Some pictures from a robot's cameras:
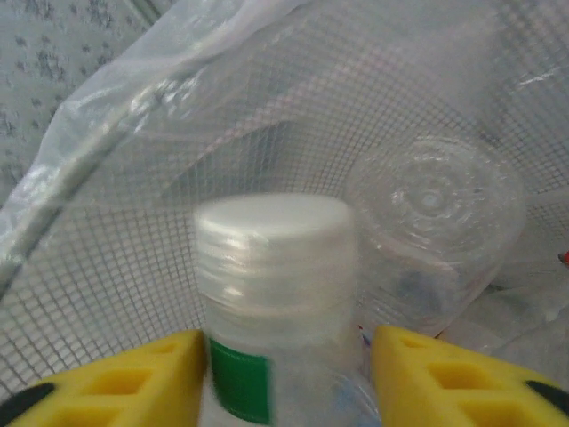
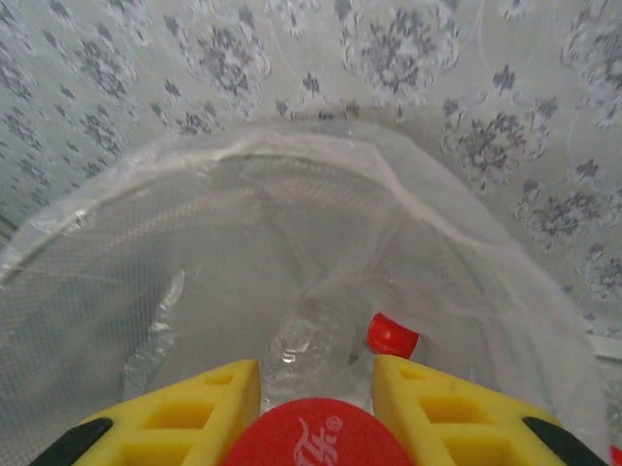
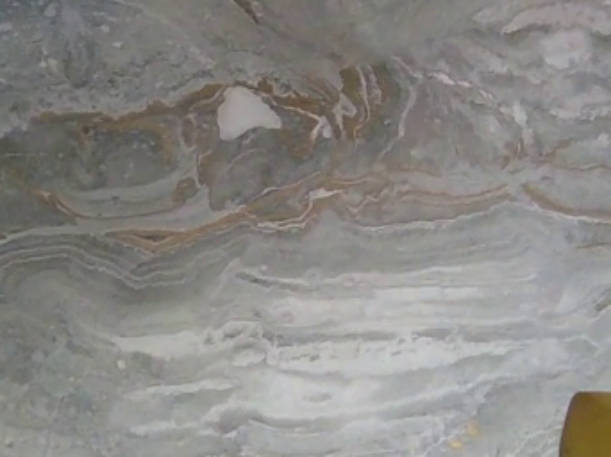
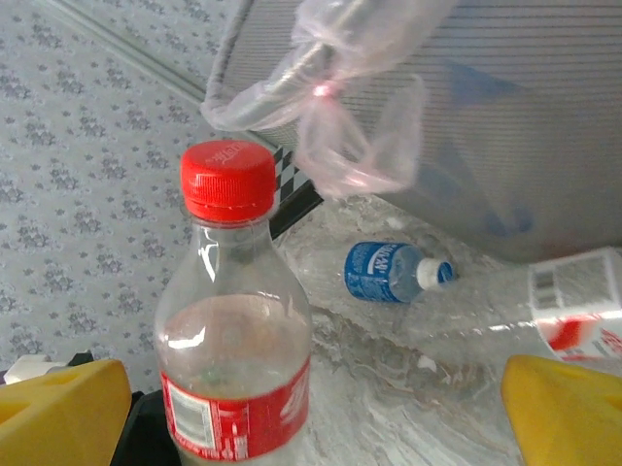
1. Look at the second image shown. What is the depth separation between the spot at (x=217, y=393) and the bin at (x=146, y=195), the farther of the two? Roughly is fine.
144 millimetres
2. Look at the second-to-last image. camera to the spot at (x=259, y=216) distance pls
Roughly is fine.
228 millimetres
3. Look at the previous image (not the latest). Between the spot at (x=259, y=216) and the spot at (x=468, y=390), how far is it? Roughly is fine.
90 millimetres
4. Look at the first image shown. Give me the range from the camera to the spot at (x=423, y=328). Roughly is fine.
159 millimetres
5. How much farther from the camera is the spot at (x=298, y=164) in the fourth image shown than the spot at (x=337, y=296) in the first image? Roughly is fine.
47 millimetres
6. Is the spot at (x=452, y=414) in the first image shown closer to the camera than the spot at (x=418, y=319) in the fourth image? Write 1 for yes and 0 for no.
1
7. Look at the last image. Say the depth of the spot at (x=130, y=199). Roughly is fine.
754 millimetres
